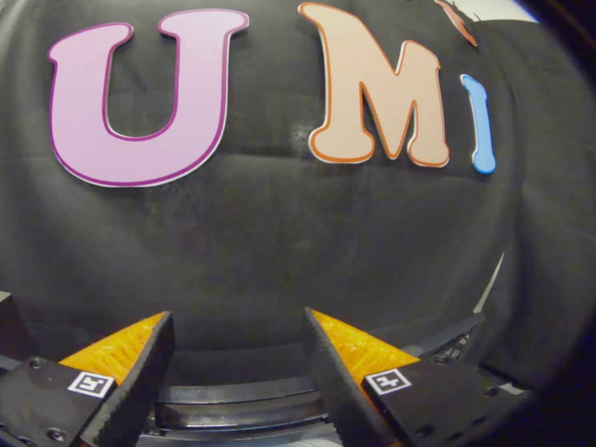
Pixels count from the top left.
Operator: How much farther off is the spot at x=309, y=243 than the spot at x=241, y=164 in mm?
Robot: 65
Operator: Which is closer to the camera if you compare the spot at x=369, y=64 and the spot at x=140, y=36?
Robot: spot at x=140, y=36
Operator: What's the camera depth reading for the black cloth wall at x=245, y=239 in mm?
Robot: 359
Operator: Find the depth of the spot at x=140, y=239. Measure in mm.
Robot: 314
